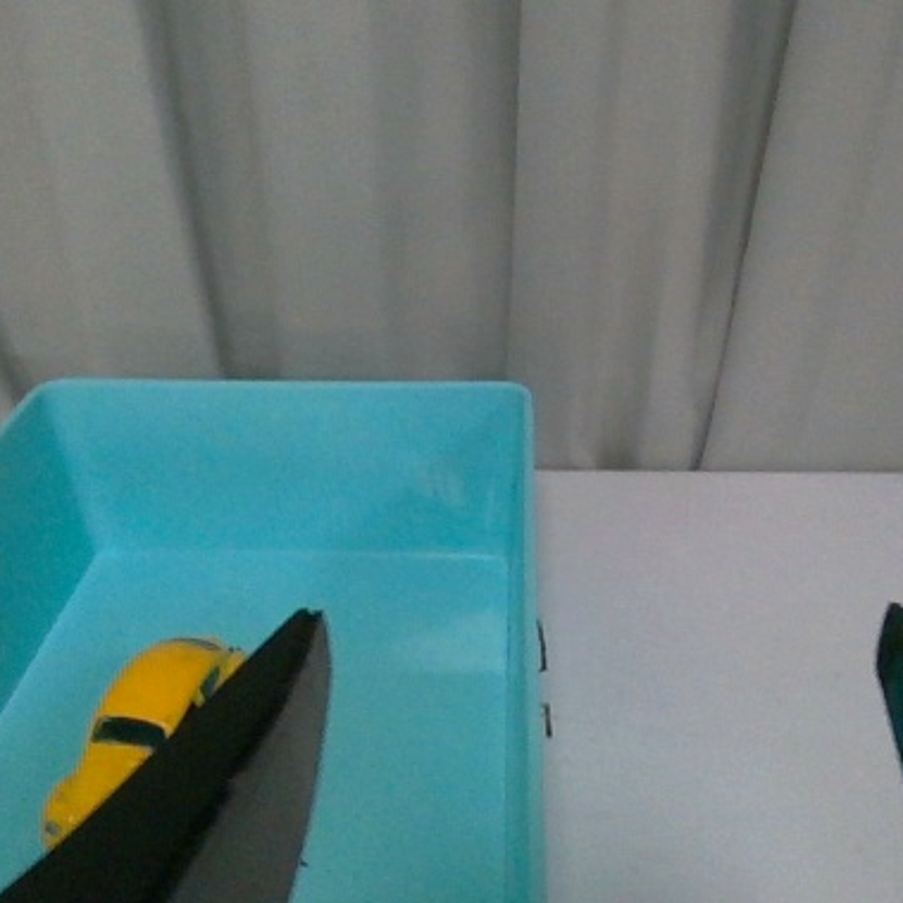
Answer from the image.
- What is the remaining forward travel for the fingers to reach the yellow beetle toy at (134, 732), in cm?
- 17.1 cm in the pointing direction.
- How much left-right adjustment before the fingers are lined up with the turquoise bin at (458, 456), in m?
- About 0.030 m to the left, I think.
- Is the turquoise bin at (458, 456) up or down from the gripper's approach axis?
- In the tool frame, pointing straight at the turquoise bin at (458, 456) requires the gripper to move down.
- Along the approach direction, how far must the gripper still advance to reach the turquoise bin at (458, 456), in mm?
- Estimated 329 mm.
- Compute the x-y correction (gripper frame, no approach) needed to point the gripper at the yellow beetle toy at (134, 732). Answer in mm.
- To center the yellow beetle toy at (134, 732) on the tool axis, the gripper moves 146 mm to the left and 211 mm down.
